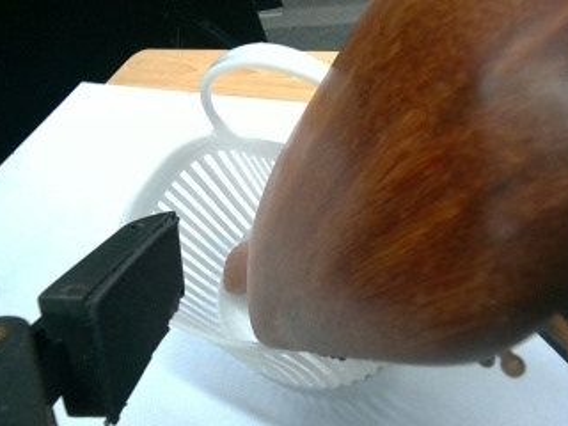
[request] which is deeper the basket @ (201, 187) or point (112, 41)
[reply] Point (112, 41).
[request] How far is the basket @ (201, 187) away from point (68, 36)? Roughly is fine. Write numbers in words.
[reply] One hundred twenty-one centimetres.
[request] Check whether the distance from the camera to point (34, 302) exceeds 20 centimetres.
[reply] Yes.
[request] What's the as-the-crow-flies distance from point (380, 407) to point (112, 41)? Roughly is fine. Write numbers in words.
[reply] One hundred forty centimetres.
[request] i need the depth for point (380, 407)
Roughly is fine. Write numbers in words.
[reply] Nineteen centimetres.
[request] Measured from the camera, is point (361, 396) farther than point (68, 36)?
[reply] No.
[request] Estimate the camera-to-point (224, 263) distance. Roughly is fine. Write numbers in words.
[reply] Twenty-four centimetres.
